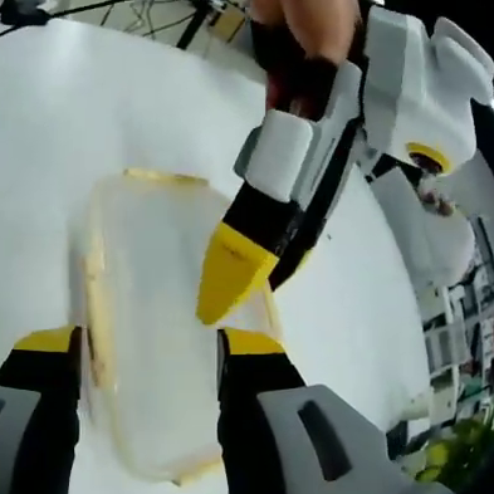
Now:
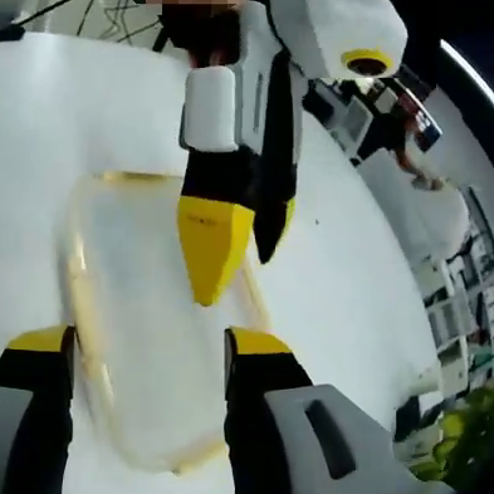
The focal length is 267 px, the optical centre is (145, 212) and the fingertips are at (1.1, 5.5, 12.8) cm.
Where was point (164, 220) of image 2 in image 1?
[188, 228]
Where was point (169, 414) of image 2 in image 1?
[172, 423]
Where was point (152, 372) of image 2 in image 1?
[160, 379]
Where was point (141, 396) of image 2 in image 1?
[146, 402]
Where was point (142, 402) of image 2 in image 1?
[147, 409]
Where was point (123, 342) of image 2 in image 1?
[134, 347]
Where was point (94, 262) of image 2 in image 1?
[114, 263]
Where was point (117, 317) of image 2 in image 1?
[130, 321]
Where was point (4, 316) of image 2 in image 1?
[10, 311]
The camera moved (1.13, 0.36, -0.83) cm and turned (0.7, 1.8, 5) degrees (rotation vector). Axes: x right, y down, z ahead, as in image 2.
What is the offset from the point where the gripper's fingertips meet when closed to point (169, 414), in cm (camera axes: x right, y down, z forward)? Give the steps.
In image 1: (172, 423)
Lens distortion: too large to triangulate
Depth by eye ≈ 15.5 cm
Right of the camera ≈ 1.7 cm
Down from the camera ≈ 14.9 cm
Offset = (right, down, depth) − fingertips = (1.7, 14.9, 15.5) − (1.1, 5.5, 12.8) = (0.6, 9.4, 2.7) cm
Between the fingers? no
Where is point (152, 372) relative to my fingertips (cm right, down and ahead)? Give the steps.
In image 1: (160, 379)
Lens distortion: too large to triangulate
Depth by eye ≈ 17.2 cm
Right of the camera ≈ 0.5 cm
Down from the camera ≈ 11.8 cm
Offset = (right, down, depth) − fingertips = (0.5, 11.8, 17.2) − (1.1, 5.5, 12.8) = (-0.6, 6.3, 4.4) cm
Between the fingers? no
